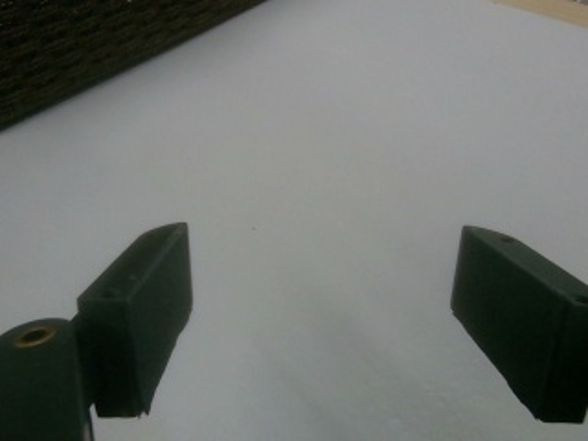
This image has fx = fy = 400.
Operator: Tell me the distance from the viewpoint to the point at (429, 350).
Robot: 18.9 cm
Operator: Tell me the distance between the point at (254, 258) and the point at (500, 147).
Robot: 18.2 cm
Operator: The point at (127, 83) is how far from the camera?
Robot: 35.0 cm
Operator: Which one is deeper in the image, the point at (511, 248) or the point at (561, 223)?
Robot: The point at (561, 223)
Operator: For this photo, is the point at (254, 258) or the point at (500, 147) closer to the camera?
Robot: The point at (254, 258)
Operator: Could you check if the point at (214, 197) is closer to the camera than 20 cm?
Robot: No
